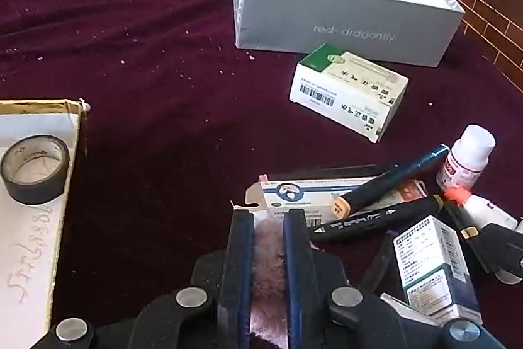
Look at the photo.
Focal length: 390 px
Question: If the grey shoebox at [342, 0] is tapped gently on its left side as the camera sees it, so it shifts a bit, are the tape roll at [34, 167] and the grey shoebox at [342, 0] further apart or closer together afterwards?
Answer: further apart

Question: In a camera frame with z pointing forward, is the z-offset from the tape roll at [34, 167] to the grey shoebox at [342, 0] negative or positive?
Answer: positive

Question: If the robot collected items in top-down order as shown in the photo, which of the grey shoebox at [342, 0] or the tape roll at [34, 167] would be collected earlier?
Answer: the grey shoebox

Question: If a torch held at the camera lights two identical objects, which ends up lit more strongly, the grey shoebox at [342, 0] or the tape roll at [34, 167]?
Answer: the tape roll

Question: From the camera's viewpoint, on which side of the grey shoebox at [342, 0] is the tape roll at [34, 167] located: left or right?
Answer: left

